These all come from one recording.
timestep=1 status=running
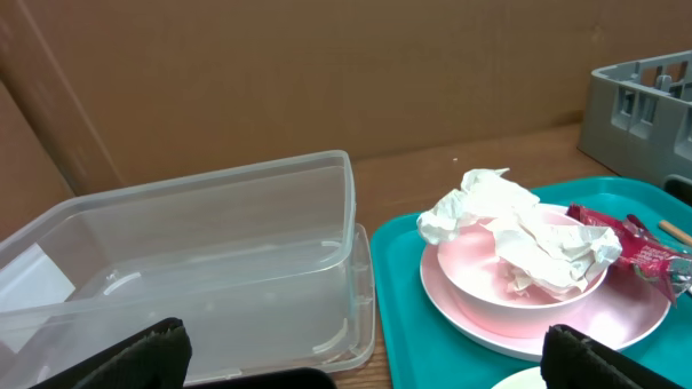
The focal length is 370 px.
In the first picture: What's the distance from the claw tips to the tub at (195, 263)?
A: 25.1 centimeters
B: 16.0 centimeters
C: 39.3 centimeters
C
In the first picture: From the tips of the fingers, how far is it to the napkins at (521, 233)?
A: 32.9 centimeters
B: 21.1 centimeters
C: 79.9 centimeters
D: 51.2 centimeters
B
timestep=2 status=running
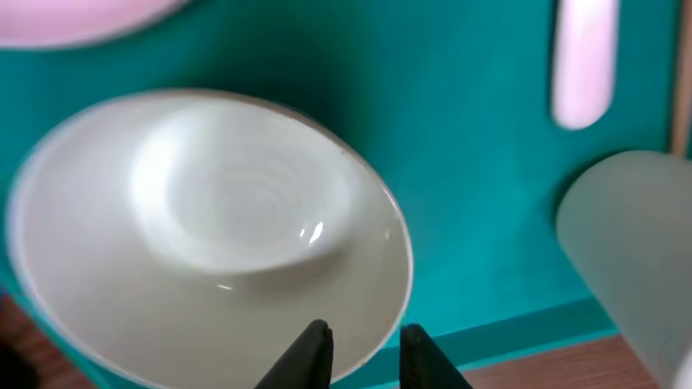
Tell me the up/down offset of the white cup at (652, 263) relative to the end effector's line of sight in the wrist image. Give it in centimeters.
0.6 centimeters up
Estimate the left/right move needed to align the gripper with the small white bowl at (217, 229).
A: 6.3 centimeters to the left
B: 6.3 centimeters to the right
A
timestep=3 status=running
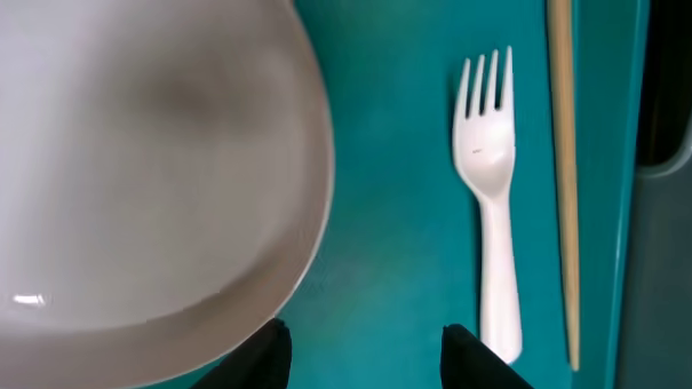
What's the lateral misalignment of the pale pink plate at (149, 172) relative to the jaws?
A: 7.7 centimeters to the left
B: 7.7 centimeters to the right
A
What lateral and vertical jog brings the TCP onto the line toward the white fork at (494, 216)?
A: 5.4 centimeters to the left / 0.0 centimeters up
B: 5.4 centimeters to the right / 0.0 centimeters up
B
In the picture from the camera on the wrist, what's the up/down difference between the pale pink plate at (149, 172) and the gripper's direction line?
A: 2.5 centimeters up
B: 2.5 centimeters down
A
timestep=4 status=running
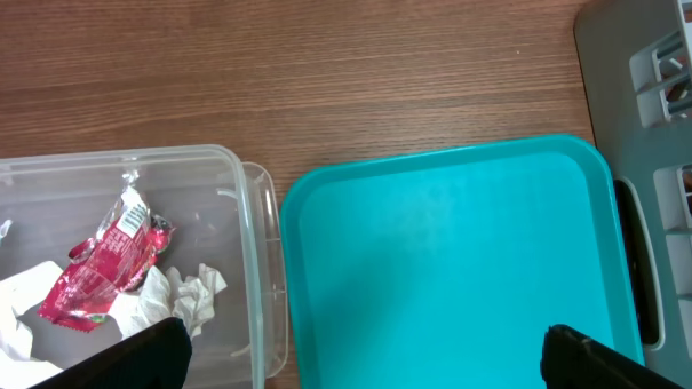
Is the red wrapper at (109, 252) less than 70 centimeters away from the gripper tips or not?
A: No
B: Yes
B
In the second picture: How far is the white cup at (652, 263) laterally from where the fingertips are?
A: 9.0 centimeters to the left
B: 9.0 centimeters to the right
B
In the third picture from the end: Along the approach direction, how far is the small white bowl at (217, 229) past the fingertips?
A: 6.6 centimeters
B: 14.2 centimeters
A
